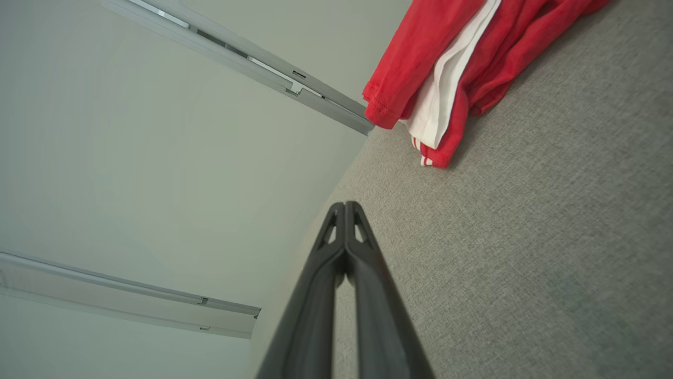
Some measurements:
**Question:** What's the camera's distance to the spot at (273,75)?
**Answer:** About 0.613 metres

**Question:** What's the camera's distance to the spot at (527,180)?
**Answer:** About 0.146 metres

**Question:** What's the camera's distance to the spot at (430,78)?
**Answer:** About 0.213 metres

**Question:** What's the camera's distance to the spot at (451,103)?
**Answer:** About 0.193 metres

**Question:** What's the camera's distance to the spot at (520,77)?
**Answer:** About 0.172 metres

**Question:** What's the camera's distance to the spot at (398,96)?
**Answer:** About 0.218 metres

